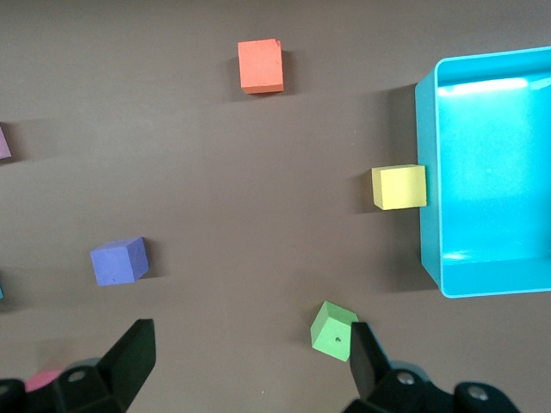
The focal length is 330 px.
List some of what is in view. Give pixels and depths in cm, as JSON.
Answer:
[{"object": "green cube", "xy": [333, 329], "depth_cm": 52.1}]

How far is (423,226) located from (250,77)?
35.0 cm

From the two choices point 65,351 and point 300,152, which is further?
point 65,351

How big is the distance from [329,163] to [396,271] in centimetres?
21.5

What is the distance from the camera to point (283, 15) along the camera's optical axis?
1.654ft

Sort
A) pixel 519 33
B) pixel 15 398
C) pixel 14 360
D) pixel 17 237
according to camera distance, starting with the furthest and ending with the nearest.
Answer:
pixel 14 360, pixel 17 237, pixel 519 33, pixel 15 398

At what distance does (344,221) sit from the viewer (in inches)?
21.76

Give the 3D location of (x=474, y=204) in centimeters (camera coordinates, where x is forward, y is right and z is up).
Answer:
(53.5, 31.9, 0.6)

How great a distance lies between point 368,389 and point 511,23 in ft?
1.953

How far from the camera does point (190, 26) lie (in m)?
0.514

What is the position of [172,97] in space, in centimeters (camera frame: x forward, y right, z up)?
(53.4, -16.9, 17.7)

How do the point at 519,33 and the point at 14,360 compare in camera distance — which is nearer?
the point at 519,33

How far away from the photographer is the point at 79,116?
547 millimetres

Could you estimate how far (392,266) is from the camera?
1.840ft

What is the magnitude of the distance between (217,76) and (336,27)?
19.7 cm

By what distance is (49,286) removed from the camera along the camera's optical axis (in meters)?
0.603

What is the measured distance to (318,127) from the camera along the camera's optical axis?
0.529 metres

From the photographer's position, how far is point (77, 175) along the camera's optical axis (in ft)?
1.851
